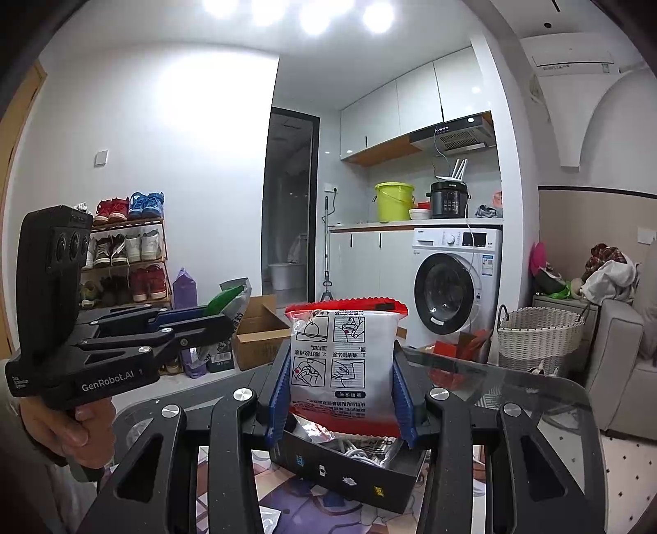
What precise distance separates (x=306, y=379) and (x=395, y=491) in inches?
7.15

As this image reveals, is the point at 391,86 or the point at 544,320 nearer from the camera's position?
the point at 544,320

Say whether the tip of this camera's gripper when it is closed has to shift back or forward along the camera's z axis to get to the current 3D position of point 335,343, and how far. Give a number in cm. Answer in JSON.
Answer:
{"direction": "back", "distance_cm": 2.3}

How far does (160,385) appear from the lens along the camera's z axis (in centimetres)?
98.2

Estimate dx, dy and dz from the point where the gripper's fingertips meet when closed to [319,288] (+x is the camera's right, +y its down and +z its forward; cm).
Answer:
(-22.4, 0.5, 251.1)

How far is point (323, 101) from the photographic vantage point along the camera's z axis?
2.275 meters

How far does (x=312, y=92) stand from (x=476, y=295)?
247.8 cm

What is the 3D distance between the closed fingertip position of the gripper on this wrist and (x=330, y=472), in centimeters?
17.5

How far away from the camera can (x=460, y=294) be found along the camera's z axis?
1.349 meters

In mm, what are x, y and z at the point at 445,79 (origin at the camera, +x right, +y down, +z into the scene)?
(818, -1597, 1343)

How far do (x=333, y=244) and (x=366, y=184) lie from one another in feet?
2.889

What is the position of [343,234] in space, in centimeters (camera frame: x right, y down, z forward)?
(2.4, -48.9, 244.9)

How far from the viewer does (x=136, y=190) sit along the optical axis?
1.093 m

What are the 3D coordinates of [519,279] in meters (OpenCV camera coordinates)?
(0.938, -0.027, 1.084)

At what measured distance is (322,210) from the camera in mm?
2567

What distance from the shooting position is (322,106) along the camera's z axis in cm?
236.6

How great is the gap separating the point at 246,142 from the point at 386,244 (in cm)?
130.1

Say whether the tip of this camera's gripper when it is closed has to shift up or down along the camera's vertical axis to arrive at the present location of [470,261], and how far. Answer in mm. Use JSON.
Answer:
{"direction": "up", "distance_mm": 167}

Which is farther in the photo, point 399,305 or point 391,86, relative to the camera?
point 391,86

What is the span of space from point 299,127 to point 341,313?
2.838 m

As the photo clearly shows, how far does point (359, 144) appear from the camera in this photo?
2306mm

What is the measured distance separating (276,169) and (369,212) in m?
1.171

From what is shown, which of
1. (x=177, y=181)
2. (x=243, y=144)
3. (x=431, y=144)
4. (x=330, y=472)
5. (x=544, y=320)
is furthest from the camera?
(x=431, y=144)

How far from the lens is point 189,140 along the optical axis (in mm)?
1220

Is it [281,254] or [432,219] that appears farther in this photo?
[281,254]

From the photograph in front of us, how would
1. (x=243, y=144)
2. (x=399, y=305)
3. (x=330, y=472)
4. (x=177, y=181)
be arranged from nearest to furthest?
(x=399, y=305) → (x=330, y=472) → (x=177, y=181) → (x=243, y=144)

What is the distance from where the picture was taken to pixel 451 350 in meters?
1.121
